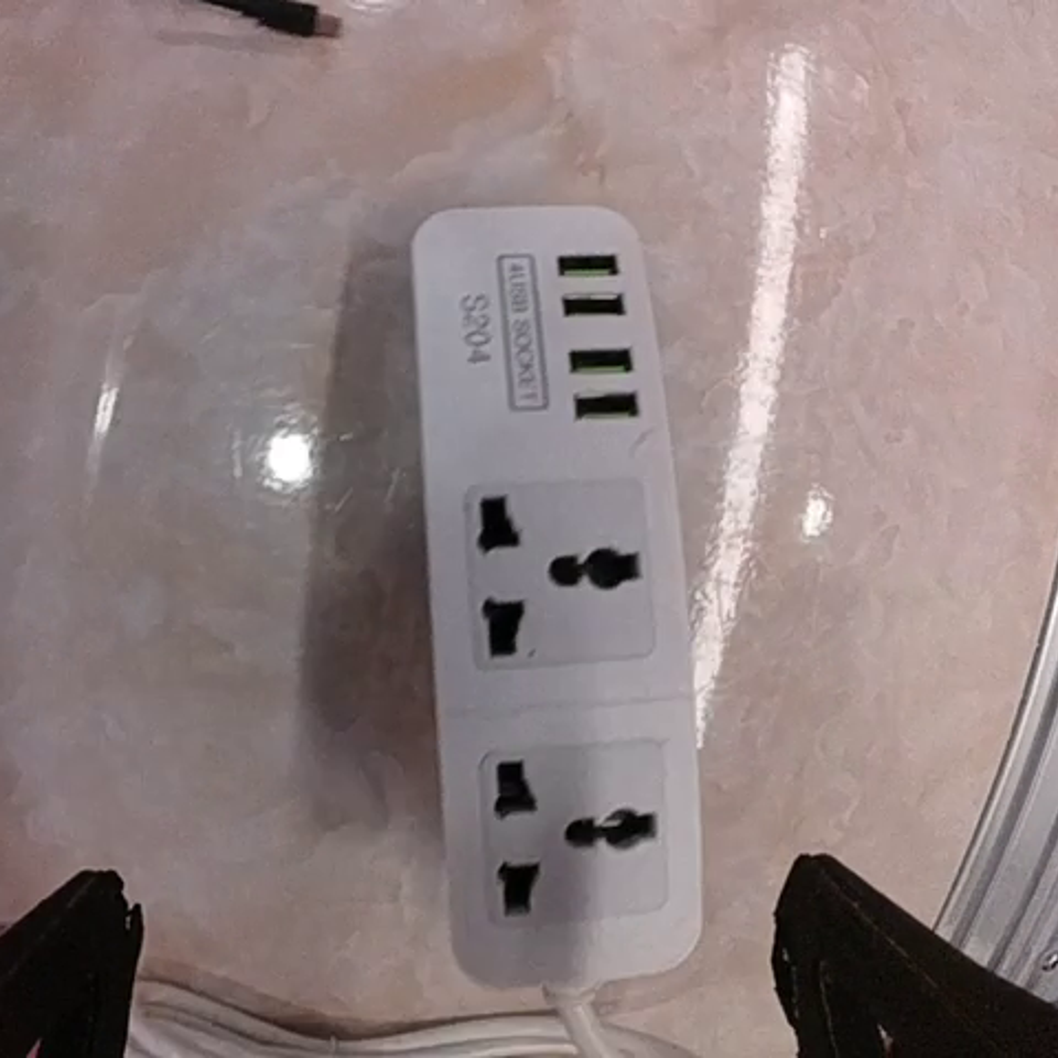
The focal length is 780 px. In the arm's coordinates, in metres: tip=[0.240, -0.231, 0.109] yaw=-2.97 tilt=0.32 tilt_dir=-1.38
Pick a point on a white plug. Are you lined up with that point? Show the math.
White plug: pixel (565, 704)
Going straight down, the gripper lands at: (451, 769)
Gap right in the picture ~ 0.021 m
Gap up in the picture ~ 0.012 m
Picture right, in the arm's axes = (cos(yaw), sin(yaw)) = (cos(-2.97), sin(-2.97)) = (-0.985, -0.171)
Picture up, in the arm's axes = (-sin(yaw), cos(yaw)) = (0.171, -0.985)
Move = gap right * picture right + gap up * picture up = 0.021 * (-0.985, -0.171) + 0.012 * (0.171, -0.985) = (-0.019, -0.015) m
New position = tip + move = (0.240, -0.231) + (-0.019, -0.015) = (0.221, -0.246) m
Distance to move = sqrt((-0.019)**2 + (-0.015)**2) = 0.024 m
Lined up (within 0.02 m)? 0.024 >= 0.02, so no
